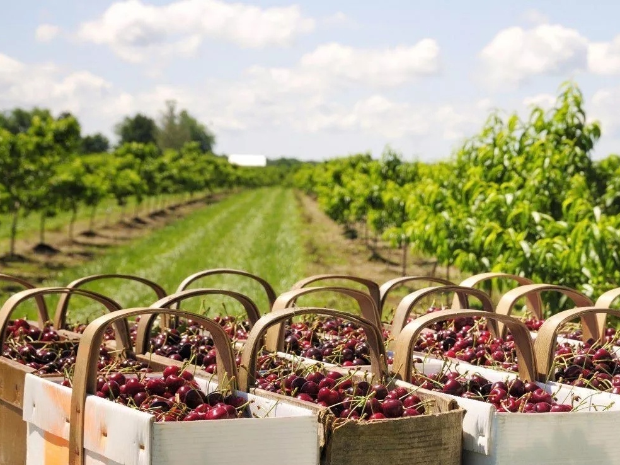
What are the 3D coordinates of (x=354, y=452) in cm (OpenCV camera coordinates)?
(14, 68, 229)

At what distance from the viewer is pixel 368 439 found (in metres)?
2.29

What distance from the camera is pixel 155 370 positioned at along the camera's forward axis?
10.0ft

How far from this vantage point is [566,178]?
7352mm

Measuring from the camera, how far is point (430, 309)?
168 inches

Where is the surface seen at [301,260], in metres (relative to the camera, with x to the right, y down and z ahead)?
(-0.22, 0.72, 19.05)

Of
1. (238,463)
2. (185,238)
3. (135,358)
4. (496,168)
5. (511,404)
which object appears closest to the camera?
(238,463)

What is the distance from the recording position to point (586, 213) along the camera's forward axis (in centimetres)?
664

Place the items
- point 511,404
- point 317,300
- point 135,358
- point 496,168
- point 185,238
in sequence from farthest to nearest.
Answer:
1. point 185,238
2. point 317,300
3. point 496,168
4. point 135,358
5. point 511,404

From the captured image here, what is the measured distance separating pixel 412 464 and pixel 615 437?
747 mm

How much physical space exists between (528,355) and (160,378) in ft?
4.61

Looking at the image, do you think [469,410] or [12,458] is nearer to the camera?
[469,410]

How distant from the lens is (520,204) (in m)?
6.78

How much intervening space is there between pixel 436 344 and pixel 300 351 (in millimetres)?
664

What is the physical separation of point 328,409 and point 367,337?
478 mm

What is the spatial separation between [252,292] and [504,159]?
6.58 metres

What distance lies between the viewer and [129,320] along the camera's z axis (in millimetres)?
5523

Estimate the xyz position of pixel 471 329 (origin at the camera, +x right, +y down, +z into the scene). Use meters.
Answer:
(0.83, 0.50, 3.80)

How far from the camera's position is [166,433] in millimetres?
2137

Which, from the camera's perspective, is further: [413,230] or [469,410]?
[413,230]

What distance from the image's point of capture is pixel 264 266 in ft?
58.6

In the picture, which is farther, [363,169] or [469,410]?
[363,169]

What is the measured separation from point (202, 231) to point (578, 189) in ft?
69.0
